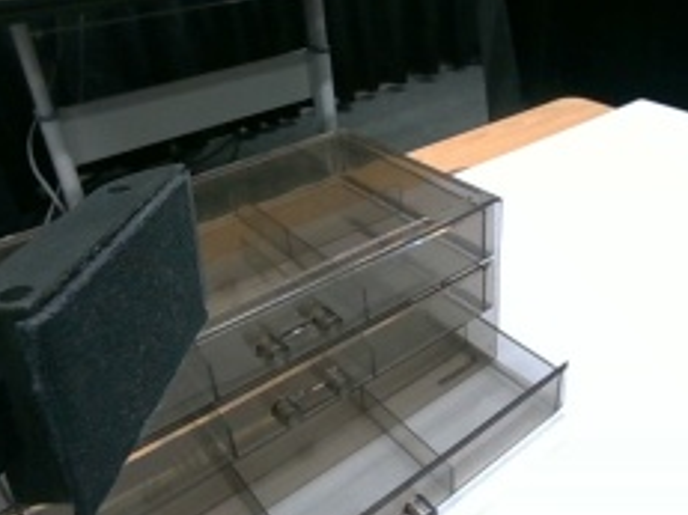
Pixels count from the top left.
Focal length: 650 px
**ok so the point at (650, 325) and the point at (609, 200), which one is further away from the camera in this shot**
the point at (609, 200)

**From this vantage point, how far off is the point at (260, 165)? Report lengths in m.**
about 0.364 m

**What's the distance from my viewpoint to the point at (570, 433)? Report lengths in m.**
about 0.308 m

